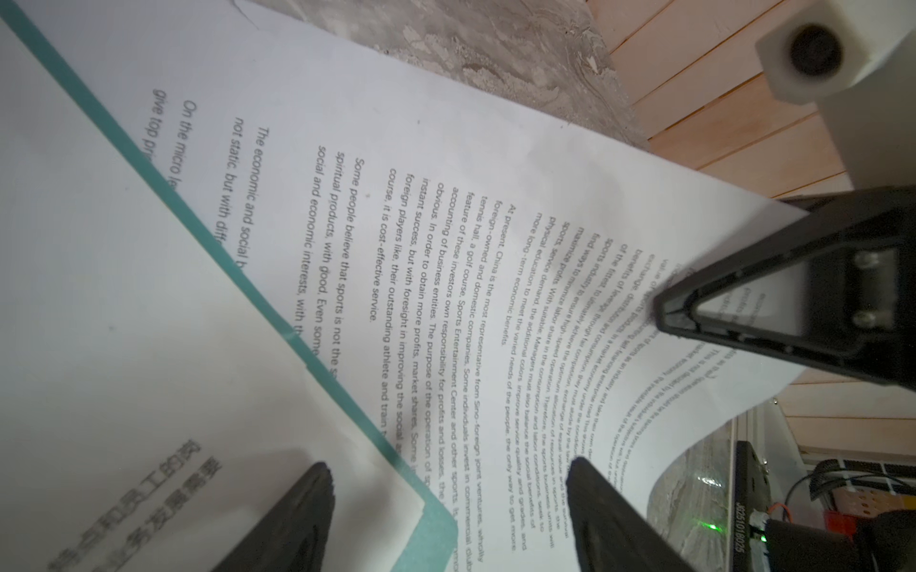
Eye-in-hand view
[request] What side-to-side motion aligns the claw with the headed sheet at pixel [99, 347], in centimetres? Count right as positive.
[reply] -8.1
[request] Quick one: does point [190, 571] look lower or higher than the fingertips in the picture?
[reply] lower
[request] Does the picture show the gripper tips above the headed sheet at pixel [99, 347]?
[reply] no
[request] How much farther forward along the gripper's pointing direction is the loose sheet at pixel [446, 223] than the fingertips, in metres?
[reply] 0.069
